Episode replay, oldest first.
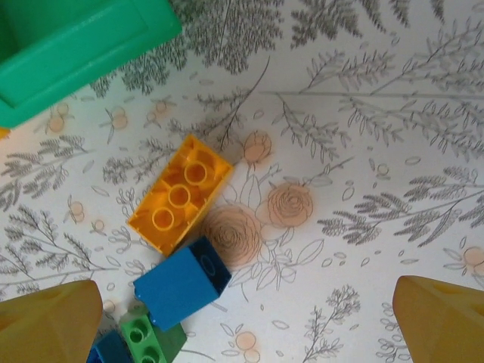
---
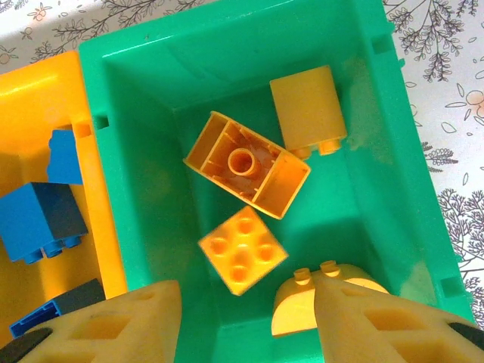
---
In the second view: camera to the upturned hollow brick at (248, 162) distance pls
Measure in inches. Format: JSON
{"estimate_in": 6.0}

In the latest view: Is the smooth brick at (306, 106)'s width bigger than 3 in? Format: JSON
{"estimate": false}

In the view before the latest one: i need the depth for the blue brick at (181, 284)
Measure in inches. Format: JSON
{"estimate_in": 6.1}

